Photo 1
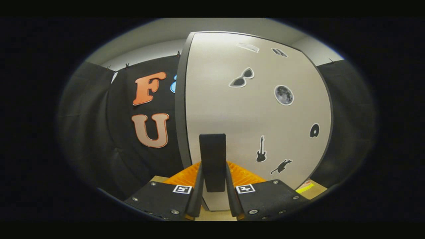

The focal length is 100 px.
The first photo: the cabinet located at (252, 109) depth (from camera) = 16.2 cm
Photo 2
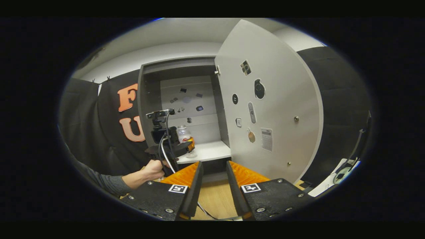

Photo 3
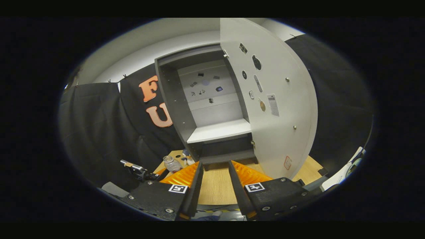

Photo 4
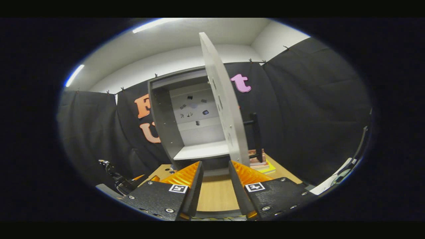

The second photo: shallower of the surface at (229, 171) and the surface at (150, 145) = the surface at (229, 171)
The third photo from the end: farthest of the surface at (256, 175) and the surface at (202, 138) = the surface at (202, 138)
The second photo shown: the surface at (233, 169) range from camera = 11.6 cm
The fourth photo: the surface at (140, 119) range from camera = 82.1 cm
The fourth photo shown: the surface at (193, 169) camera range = 11.9 cm
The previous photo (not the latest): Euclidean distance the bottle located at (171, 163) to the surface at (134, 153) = 69.8 cm
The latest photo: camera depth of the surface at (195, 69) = 50.2 cm
